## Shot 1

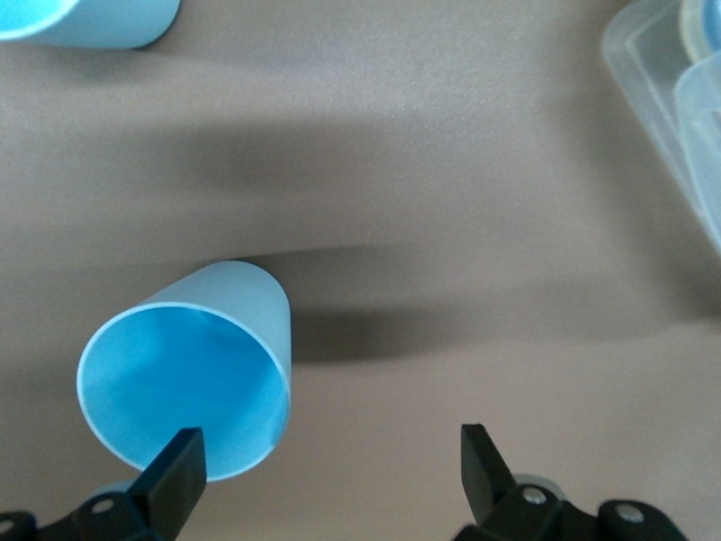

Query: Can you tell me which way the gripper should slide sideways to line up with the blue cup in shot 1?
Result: left
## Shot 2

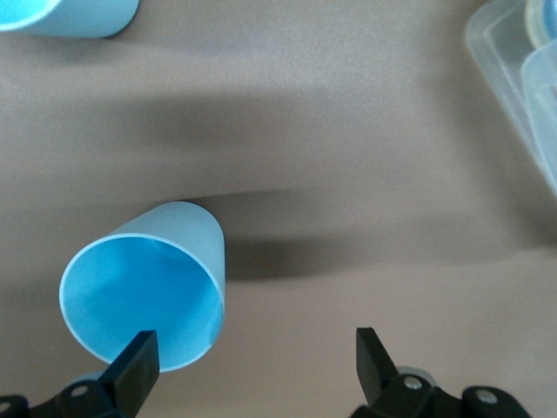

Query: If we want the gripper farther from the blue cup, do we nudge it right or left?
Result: right
